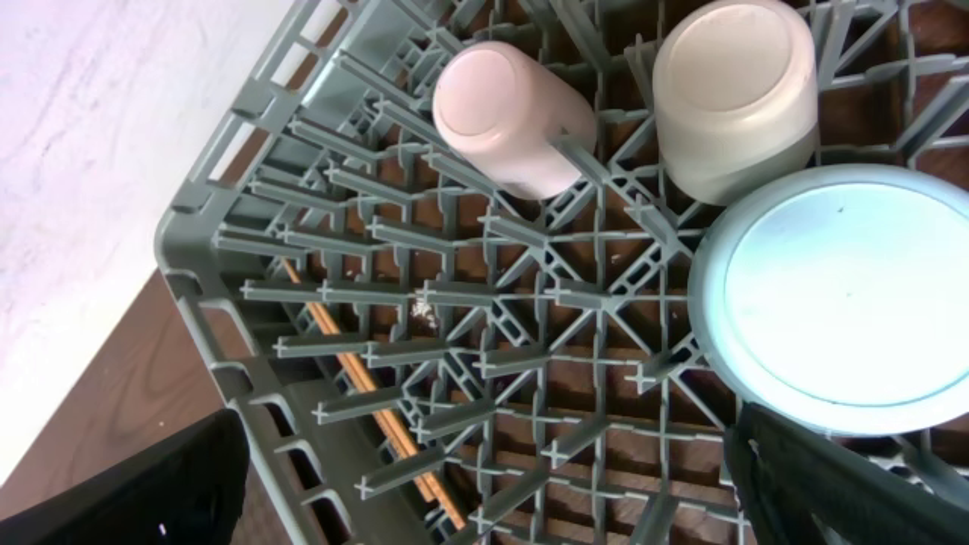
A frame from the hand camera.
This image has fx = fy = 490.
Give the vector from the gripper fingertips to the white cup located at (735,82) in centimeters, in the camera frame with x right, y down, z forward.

(9.9, -10.8, 9.4)

